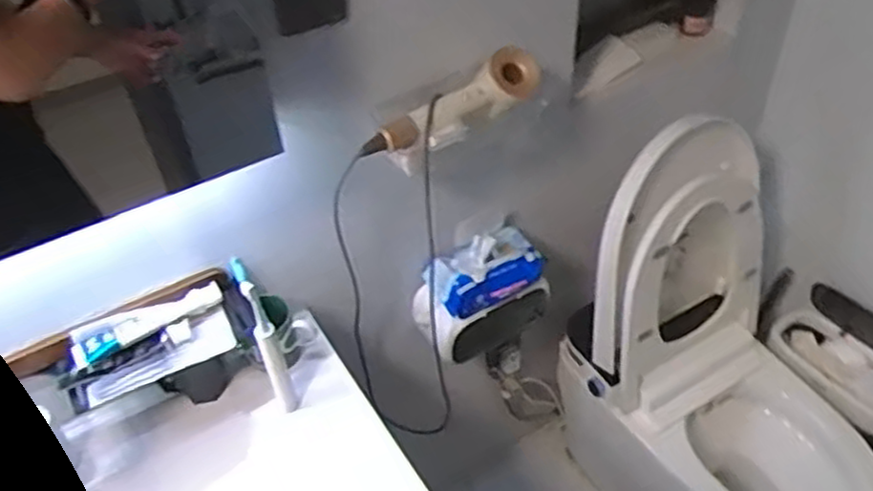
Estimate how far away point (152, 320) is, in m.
0.935
